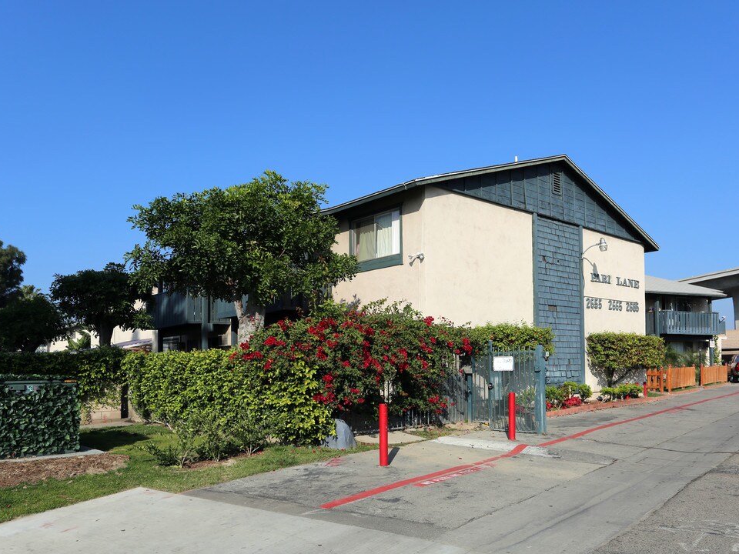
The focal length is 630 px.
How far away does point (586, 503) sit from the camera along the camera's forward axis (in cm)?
803

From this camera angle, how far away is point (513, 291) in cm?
2042

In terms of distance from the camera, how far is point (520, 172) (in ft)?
69.9

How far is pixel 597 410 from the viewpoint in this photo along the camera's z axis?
19.6 m

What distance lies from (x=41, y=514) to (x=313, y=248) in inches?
372

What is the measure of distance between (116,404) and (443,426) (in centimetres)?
1028

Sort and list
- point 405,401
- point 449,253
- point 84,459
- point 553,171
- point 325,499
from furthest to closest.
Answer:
point 553,171
point 449,253
point 405,401
point 84,459
point 325,499

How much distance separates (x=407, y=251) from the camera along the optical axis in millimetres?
17827

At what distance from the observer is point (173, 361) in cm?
1664

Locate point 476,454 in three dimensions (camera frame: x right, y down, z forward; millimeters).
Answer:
(1984, 3276, 11669)

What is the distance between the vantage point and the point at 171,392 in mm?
16645

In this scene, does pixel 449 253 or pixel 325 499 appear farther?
pixel 449 253

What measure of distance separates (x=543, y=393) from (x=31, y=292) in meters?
50.7

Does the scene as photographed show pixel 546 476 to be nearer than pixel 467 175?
Yes

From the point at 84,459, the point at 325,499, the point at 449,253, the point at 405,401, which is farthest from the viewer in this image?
the point at 449,253

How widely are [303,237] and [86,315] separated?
13.3 meters

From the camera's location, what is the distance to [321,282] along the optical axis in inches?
643

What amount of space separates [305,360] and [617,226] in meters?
18.8

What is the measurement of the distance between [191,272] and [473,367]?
742cm

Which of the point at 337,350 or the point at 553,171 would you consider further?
the point at 553,171

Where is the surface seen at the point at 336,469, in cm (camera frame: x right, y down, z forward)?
(-54, 313, 1030)

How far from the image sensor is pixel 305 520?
7300mm

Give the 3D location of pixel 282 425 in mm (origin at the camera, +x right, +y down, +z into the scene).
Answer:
(-1646, 2794, 11985)
